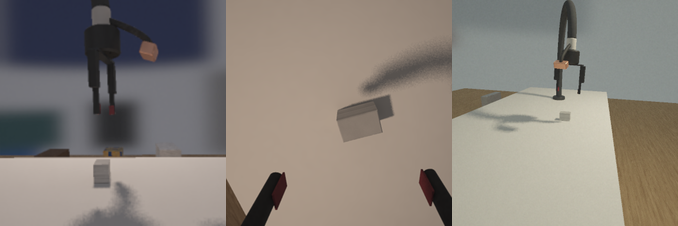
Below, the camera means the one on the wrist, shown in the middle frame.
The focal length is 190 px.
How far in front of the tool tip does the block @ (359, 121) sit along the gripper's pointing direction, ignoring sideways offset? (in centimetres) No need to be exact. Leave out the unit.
10
